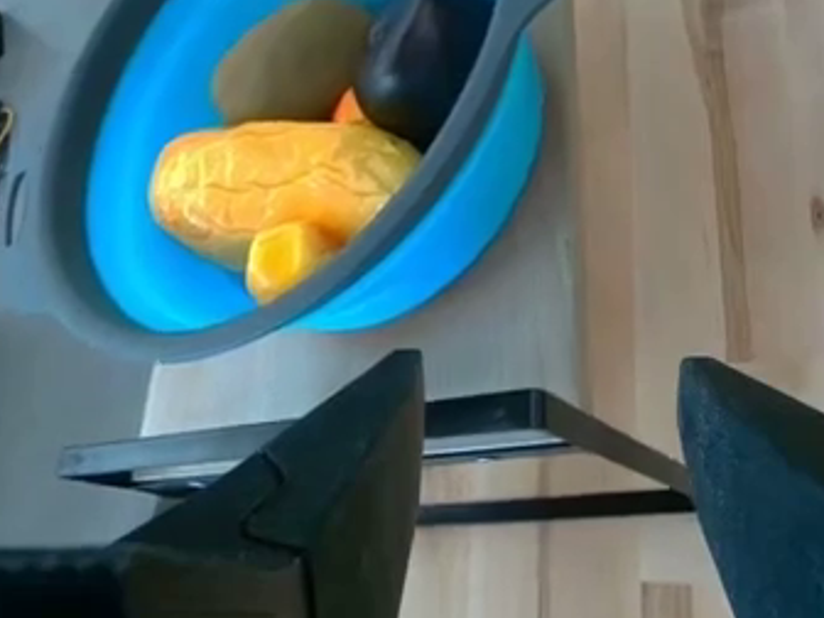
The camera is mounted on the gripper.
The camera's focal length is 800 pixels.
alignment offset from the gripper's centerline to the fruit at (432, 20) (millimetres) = 26 left / 37 up
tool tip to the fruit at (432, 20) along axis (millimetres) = 167
